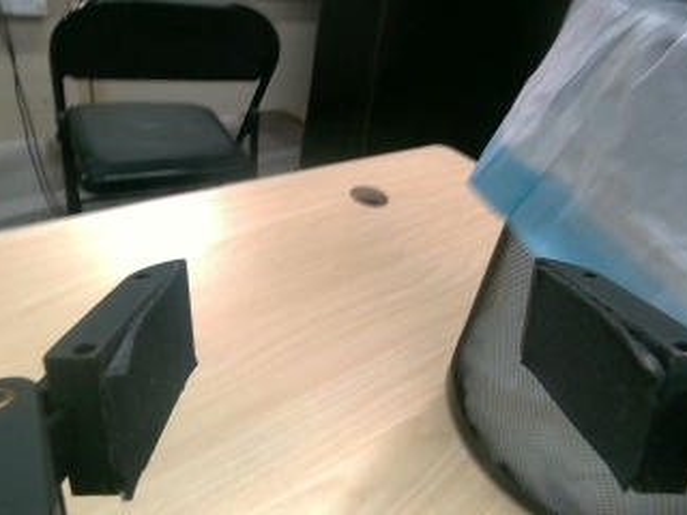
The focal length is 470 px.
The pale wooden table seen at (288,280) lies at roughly 43.4 cm from the camera.
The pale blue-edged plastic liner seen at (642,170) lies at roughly 17.0 cm from the camera.
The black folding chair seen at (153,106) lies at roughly 126.9 cm from the camera.
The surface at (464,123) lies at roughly 166.0 cm from the camera.
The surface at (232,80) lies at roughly 102.5 cm from the camera.
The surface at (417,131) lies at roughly 180.5 cm from the camera.
